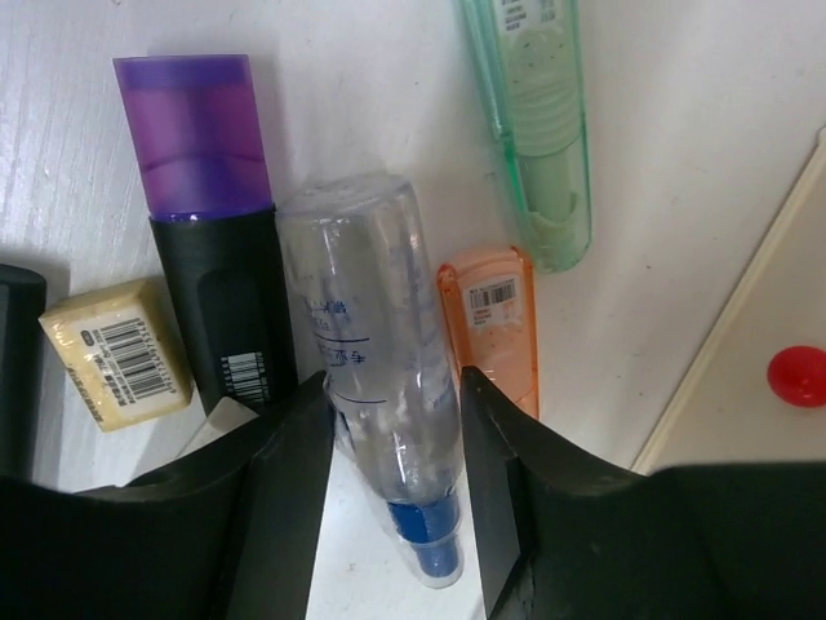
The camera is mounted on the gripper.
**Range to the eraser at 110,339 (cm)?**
Its depth is about 11.7cm.

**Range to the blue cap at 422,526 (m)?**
I'd say 0.148m.

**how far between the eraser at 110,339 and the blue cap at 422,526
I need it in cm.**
Around 9.7cm, point to point.

